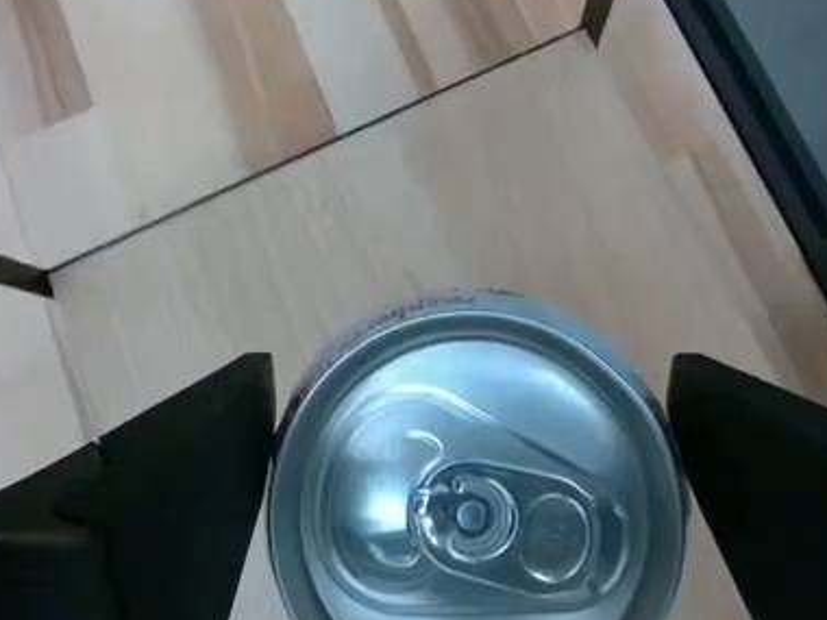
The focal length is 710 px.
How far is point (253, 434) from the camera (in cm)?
9.4
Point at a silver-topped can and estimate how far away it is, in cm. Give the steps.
Position in the image: (477, 497)
Edge pixels: (273, 469), (680, 469)
Size in pixels = 680 - 273 = 407 px
Physical size ≈ 5.6 cm
Distance = focal length * physical size / size in pixels = 710 * 5.6 / 407 = 9.8 cm
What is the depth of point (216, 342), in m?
0.23
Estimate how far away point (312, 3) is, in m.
0.30
